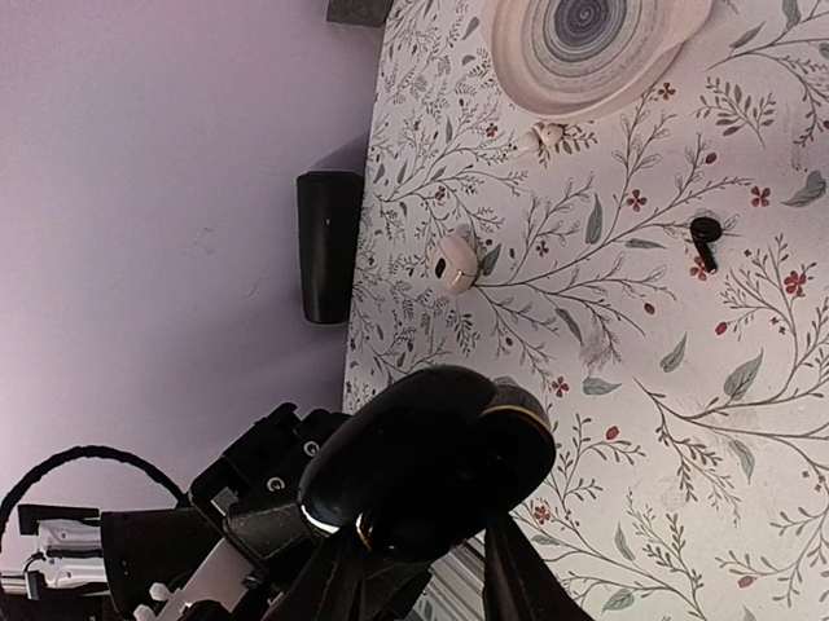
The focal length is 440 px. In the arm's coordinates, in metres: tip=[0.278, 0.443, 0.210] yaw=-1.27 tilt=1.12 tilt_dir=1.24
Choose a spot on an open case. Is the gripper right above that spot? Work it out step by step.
Open case: at (428, 472)
Where the gripper would land: (731, 418)
Error right in the image ≈ 0.006 m (as if seen from straight overhead; perspective puts the point's pixel left of the landing spot)
Error up in the image ≈ 0.017 m (as if seen from straight overhead; perspective puts the point's pixel below the landing spot)
Image right, in the arm's axes = (cos(yaw), sin(yaw)) = (cos(-1.27), sin(-1.27)) = (0.296, -0.955)
Image up, in the arm's axes = (-sin(yaw), cos(yaw)) = (0.955, 0.296)
Move = error right × image right + error up × image up = 0.006 × (0.296, -0.955) + 0.017 × (0.955, 0.296) = (0.018, -0.001) m
Goal = tip + move = (0.278, 0.443) + (0.018, -0.001) = (0.296, 0.442) m
Distance to move = √(0.018² + (-0.001)²) = 0.018 m
Lined up (within 0.02 m)? 0.018 < 0.02, so yes
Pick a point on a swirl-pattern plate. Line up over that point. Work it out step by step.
Swirl-pattern plate: at (596, 45)
Where the gripper would land: (731, 418)
Error right in the image ≈ -0.049 m
Error up in the image ≈ 0.253 m
Image right, in the arm's axes = (cos(yaw), sin(yaw)) = (cos(-1.27), sin(-1.27)) = (0.296, -0.955)
Image up, in the arm's axes = (-sin(yaw), cos(yaw)) = (0.955, 0.296)
Move = error right × image right + error up × image up = -0.049 × (0.296, -0.955) + 0.253 × (0.955, 0.296) = (0.227, 0.122) m
Goal = tip + move = (0.278, 0.443) + (0.227, 0.122) = (0.505, 0.565) m
Distance to move = √(0.227² + 0.122²) = 0.258 m
Already lined up (within 0.02 m)? 0.258 ≥ 0.02, so no
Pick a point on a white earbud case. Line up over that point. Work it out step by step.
White earbud case: at (456, 263)
Where the gripper would land: (731, 418)
Error right in the image ≈ -0.215 m
Error up in the image ≈ 0.123 m
Image right, in the arm's axes = (cos(yaw), sin(yaw)) = (cos(-1.27), sin(-1.27)) = (0.296, -0.955)
Image up, in the arm's axes = (-sin(yaw), cos(yaw)) = (0.955, 0.296)
Move = error right × image right + error up × image up = -0.215 × (0.296, -0.955) + 0.123 × (0.955, 0.296) = (0.054, 0.242) m
Goal = tip + move = (0.278, 0.443) + (0.054, 0.242) = (0.332, 0.685) m
Distance to move = √(0.054² + 0.242²) = 0.248 m
Already lined up (within 0.02 m)? 0.248 ≥ 0.02, so no
